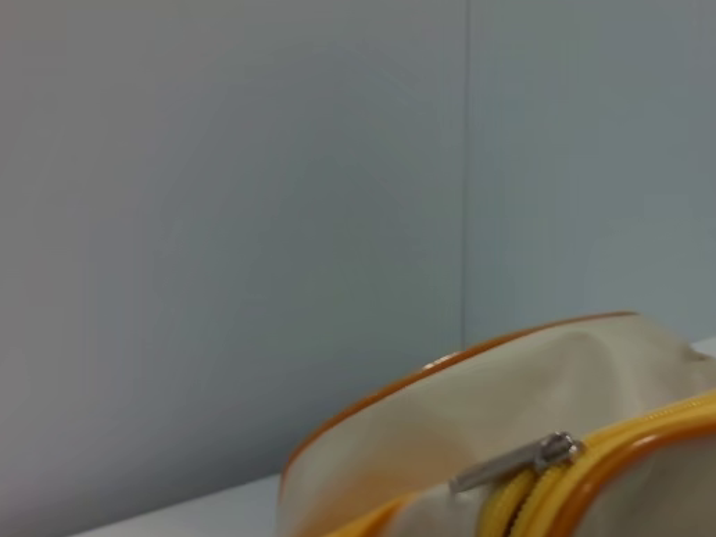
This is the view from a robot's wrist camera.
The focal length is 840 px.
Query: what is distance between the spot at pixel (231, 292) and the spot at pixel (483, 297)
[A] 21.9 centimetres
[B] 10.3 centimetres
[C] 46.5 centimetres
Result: A
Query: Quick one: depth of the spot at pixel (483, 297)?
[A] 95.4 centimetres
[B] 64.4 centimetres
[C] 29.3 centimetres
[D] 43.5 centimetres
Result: B
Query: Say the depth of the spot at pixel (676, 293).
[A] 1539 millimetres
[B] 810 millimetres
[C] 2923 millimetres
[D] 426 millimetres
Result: B
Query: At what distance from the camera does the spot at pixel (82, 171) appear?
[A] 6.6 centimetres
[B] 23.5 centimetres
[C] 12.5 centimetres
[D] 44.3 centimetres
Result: D
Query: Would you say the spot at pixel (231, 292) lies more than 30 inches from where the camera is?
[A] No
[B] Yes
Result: A
